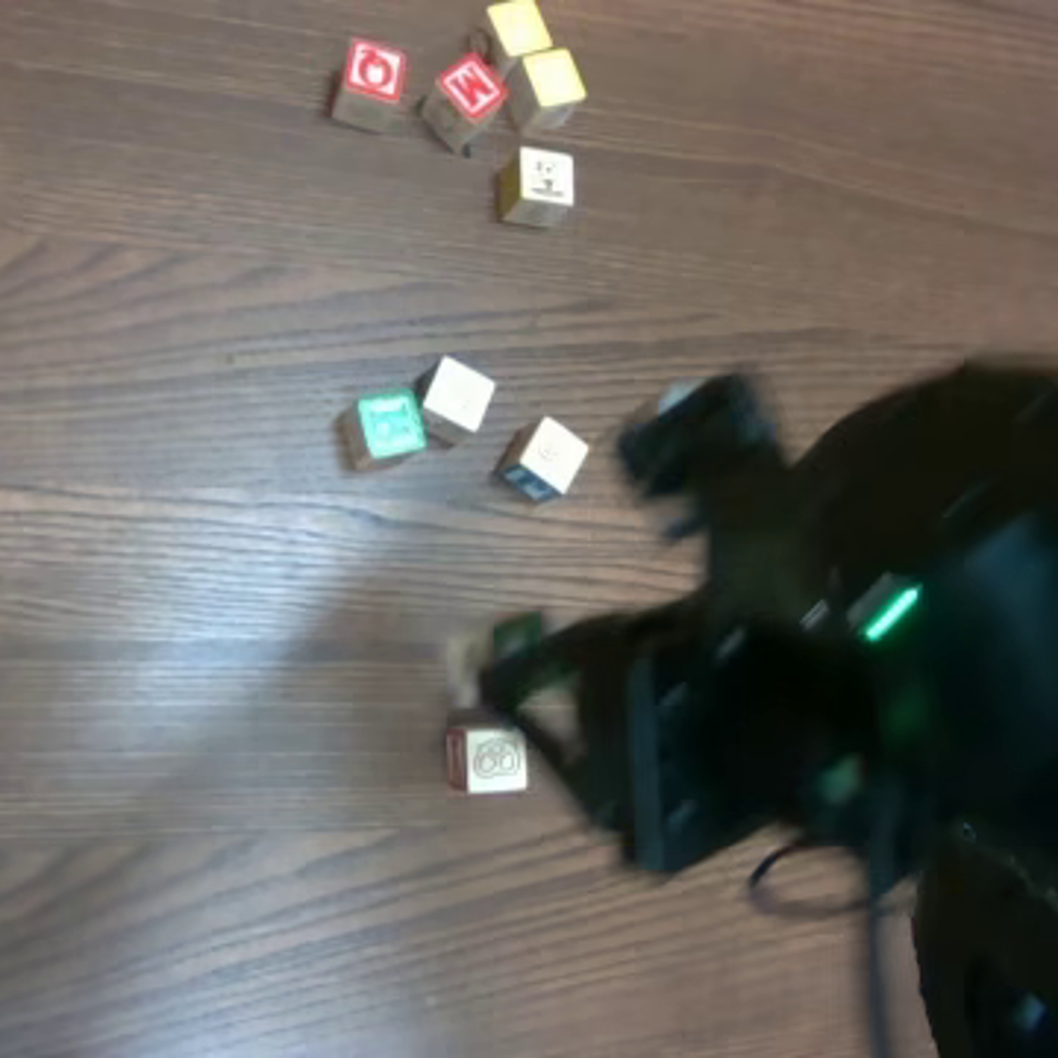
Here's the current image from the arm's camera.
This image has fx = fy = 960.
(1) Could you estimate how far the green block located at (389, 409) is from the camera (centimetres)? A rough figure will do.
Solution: 46 centimetres
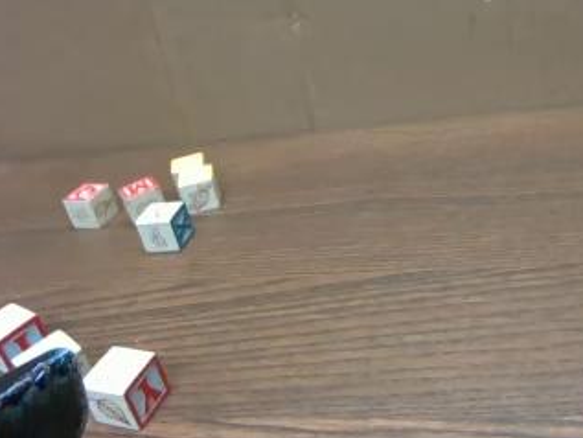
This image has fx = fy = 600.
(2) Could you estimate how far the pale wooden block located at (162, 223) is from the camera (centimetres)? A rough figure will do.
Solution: 47 centimetres
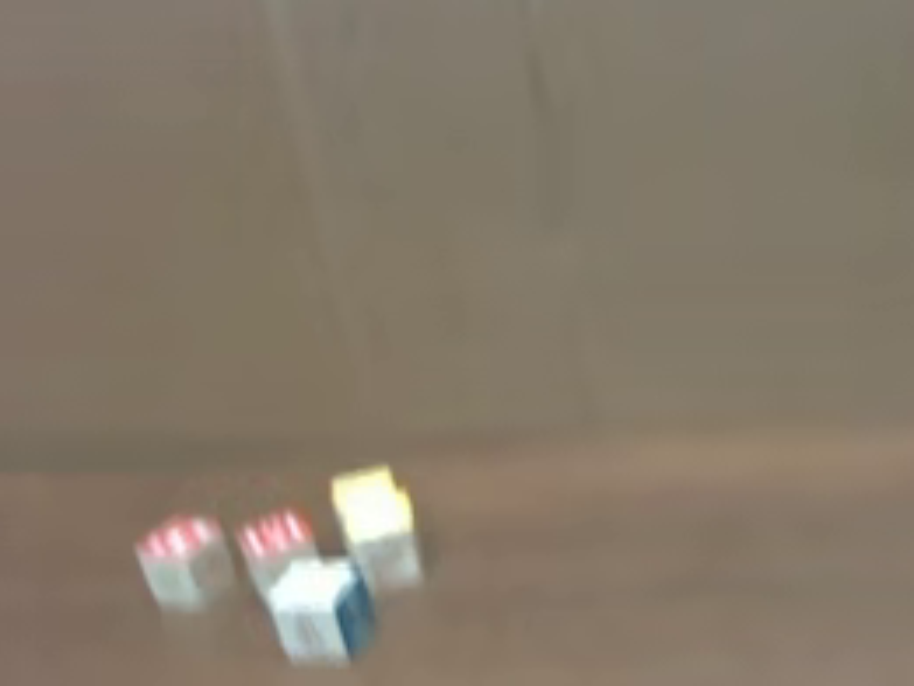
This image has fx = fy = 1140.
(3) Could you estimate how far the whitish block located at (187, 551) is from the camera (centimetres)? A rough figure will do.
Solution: 55 centimetres
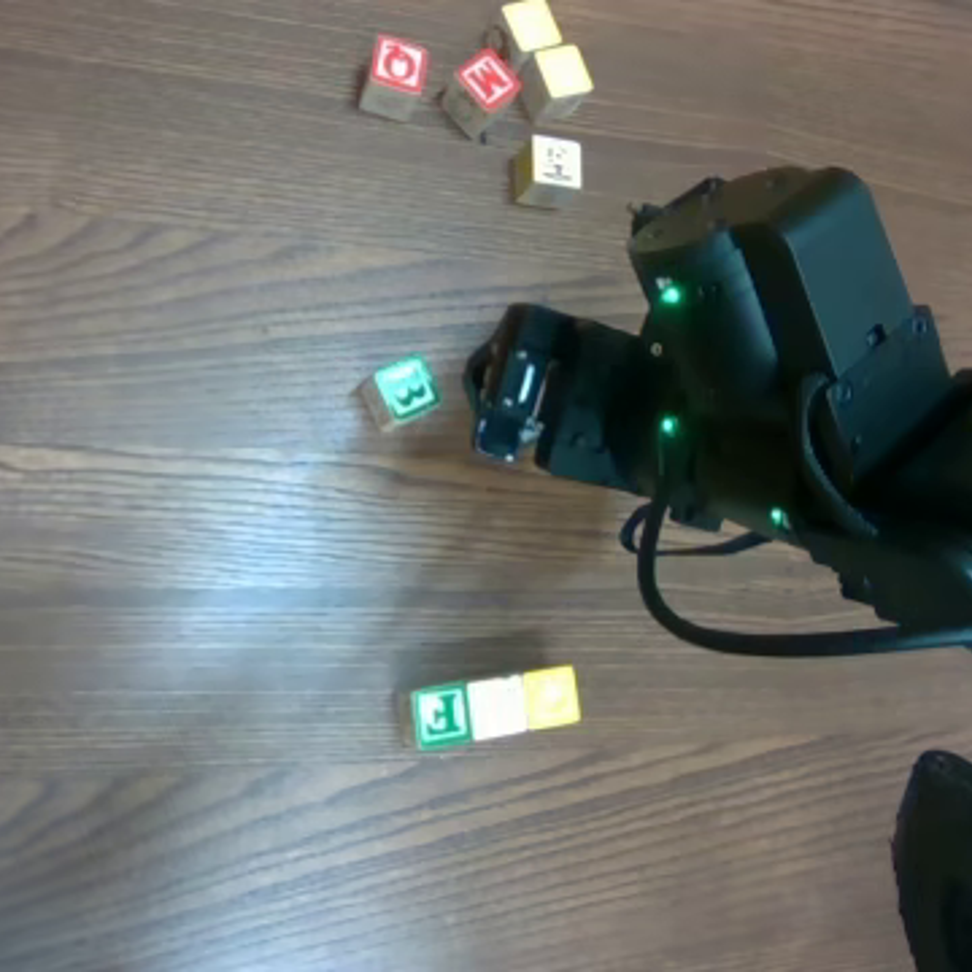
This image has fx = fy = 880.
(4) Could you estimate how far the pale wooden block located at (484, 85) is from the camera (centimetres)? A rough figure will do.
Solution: 50 centimetres
